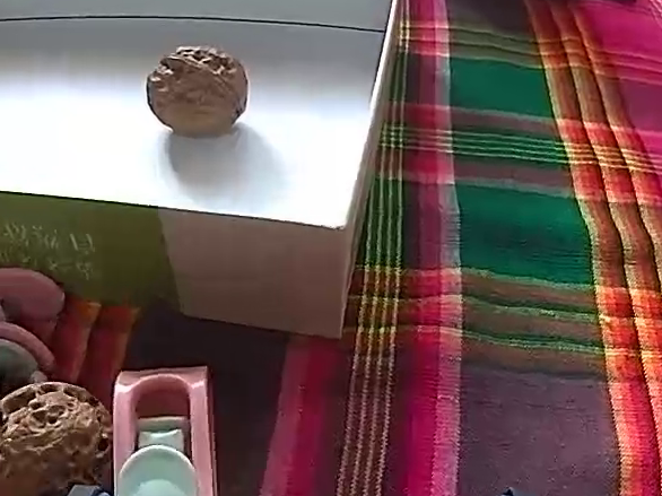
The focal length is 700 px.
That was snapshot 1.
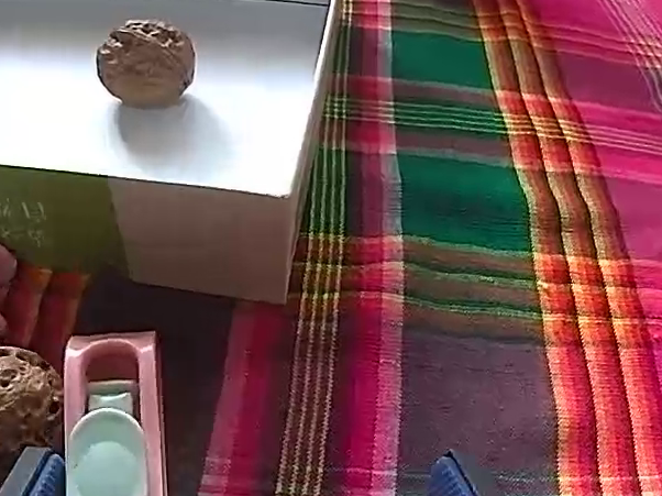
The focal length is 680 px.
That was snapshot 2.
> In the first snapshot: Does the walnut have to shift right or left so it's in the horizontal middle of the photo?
Right
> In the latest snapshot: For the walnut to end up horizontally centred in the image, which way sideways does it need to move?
Right
